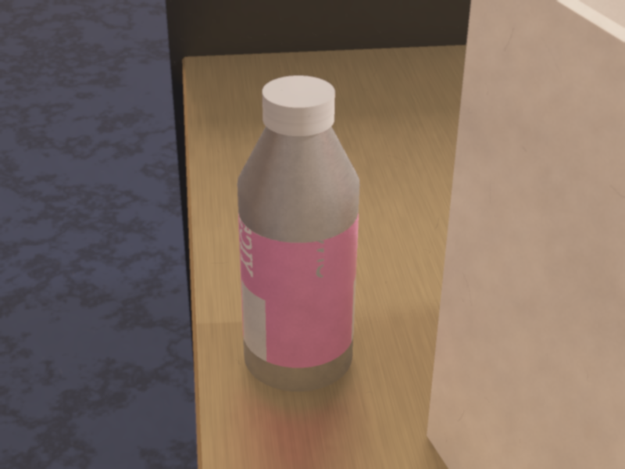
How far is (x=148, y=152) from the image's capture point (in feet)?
6.437

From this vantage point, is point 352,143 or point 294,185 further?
point 352,143

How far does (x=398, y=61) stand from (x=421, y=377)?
0.370 meters

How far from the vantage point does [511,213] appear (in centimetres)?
33.3

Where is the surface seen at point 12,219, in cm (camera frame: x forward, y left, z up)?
(175.8, 53.5, 2.7)

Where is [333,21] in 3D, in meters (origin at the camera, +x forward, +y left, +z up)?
(0.784, -0.017, 0.169)

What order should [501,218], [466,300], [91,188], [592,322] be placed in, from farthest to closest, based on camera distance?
1. [91,188]
2. [466,300]
3. [501,218]
4. [592,322]

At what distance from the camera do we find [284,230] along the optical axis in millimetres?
416

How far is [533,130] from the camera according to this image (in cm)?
31.0

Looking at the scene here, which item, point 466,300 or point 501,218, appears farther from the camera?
point 466,300

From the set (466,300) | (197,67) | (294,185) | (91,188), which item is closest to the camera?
(466,300)

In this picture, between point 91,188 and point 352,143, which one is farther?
point 91,188

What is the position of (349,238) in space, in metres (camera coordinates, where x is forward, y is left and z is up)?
(0.433, -0.016, -0.002)

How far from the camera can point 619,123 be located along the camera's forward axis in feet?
0.881

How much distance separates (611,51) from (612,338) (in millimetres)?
84

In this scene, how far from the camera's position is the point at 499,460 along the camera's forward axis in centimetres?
37.9

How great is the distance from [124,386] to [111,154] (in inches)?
26.83

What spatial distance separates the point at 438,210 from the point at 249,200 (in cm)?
20.8

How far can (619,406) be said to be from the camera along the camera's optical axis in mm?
295

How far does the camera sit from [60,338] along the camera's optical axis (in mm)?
1487

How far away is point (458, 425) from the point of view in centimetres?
40.9

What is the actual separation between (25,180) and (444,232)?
1.433 m

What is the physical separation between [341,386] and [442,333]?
0.270ft
